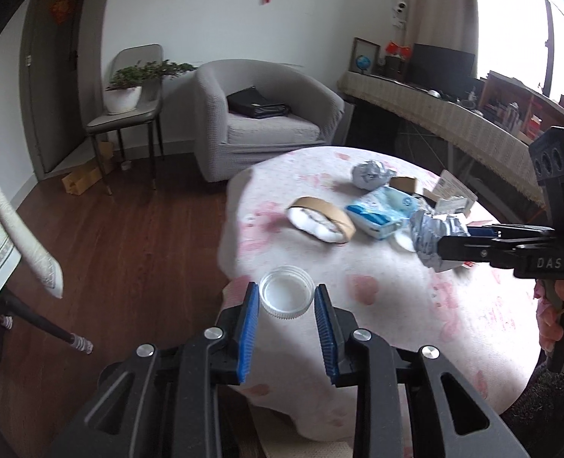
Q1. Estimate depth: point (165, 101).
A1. 120.9 centimetres

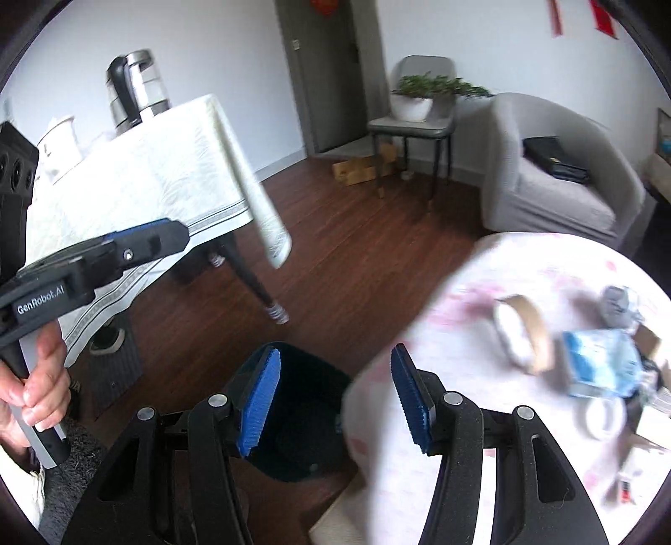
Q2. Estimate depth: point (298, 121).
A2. 192.3 centimetres

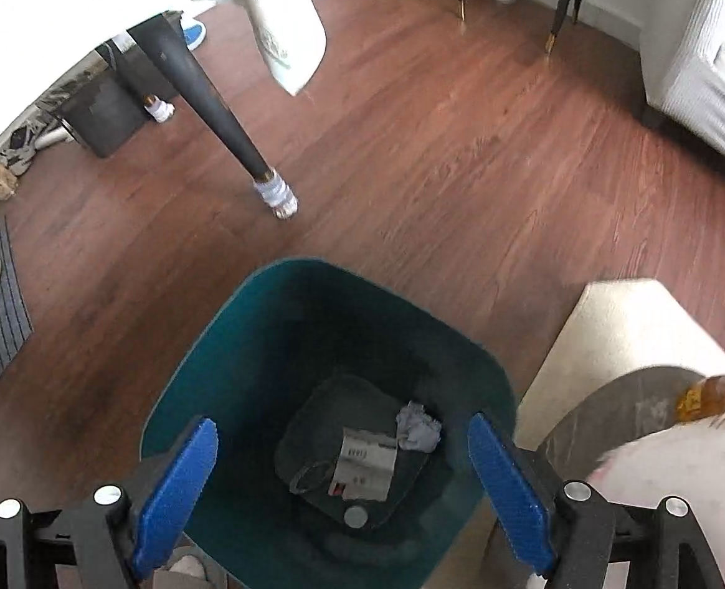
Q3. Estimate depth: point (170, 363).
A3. 55.7 centimetres

